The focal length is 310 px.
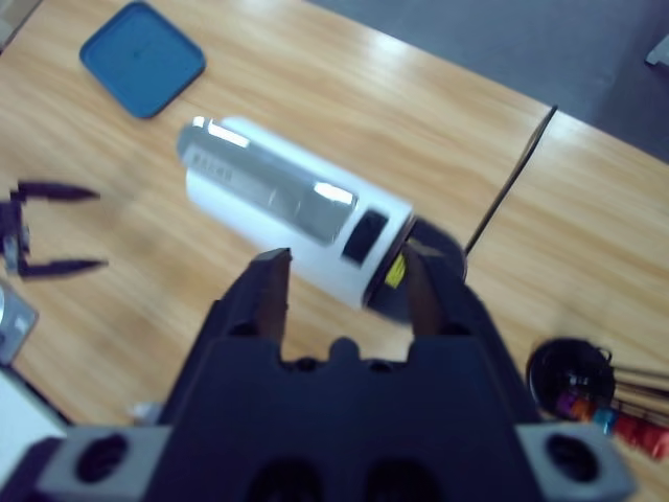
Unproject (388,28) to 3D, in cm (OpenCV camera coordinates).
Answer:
(20.2, -105.5, 137.5)

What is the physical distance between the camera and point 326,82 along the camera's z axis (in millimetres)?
519

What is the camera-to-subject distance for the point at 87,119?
0.552m

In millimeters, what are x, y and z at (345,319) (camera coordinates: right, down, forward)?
(3, 79, 454)

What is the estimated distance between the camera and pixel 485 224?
45.7cm

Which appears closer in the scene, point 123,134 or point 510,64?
point 123,134

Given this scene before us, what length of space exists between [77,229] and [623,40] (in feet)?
6.687

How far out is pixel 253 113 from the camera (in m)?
0.523

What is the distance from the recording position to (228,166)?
26.2 centimetres

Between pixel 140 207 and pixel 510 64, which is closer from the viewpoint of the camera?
pixel 140 207

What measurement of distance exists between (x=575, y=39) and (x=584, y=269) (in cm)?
145.8

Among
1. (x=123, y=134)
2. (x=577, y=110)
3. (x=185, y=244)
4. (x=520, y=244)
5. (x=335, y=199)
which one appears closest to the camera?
(x=335, y=199)

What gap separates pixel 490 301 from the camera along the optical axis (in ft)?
1.442

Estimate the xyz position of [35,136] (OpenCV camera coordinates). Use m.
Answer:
(-0.573, -0.240, 0.557)

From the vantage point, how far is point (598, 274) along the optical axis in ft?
1.416

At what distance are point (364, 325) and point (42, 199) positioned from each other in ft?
1.403

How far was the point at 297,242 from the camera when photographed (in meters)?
0.255

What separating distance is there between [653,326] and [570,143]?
28.5cm

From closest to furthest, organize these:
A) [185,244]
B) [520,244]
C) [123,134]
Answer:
[520,244]
[185,244]
[123,134]

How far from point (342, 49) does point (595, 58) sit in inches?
55.13

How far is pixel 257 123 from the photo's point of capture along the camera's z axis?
0.519 metres

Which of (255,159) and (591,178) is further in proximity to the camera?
(591,178)

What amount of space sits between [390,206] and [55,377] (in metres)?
0.587
